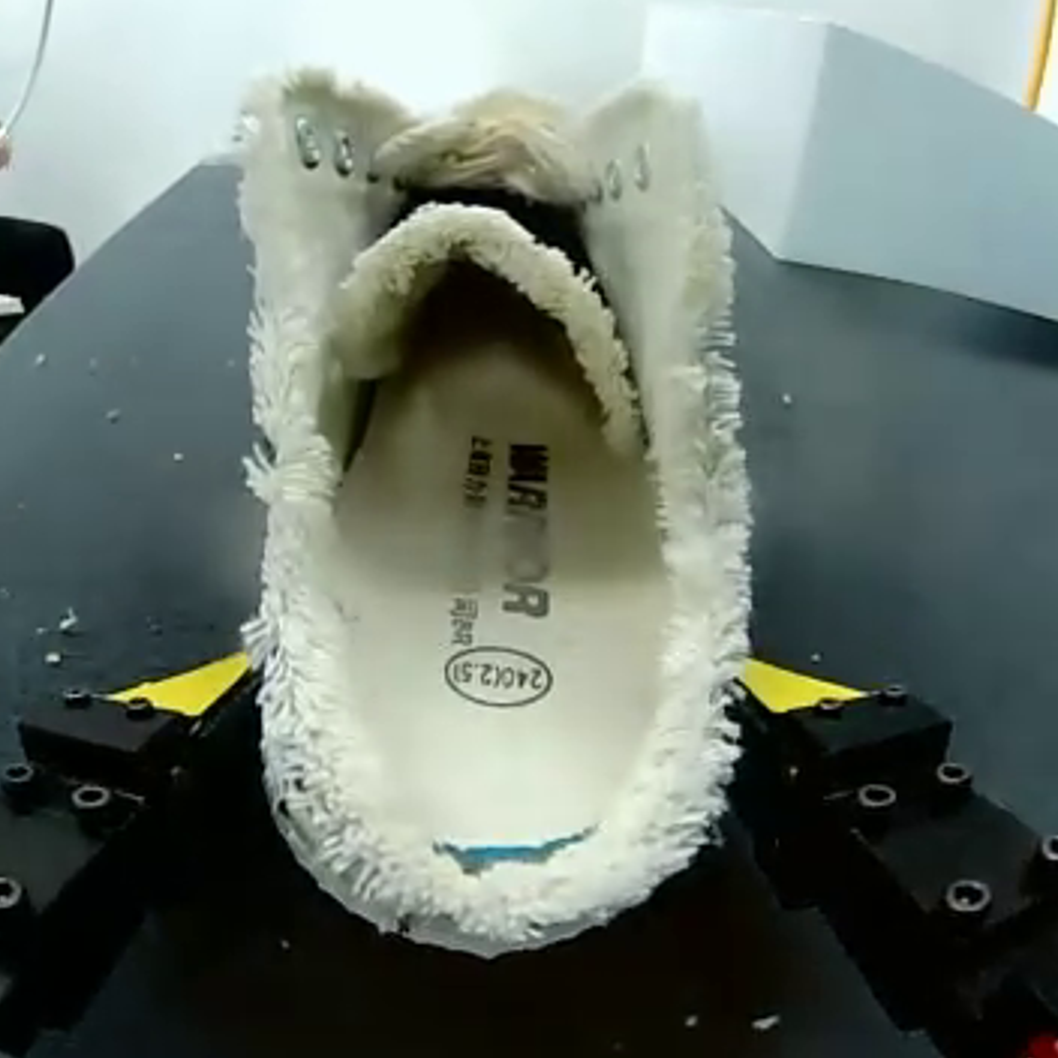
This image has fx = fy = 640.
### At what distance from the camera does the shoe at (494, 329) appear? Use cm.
About 15.6 cm.

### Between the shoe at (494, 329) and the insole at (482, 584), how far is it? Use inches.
About 2.7 in.

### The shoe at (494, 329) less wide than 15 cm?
Yes.

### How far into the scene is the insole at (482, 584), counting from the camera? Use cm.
About 11.0 cm.

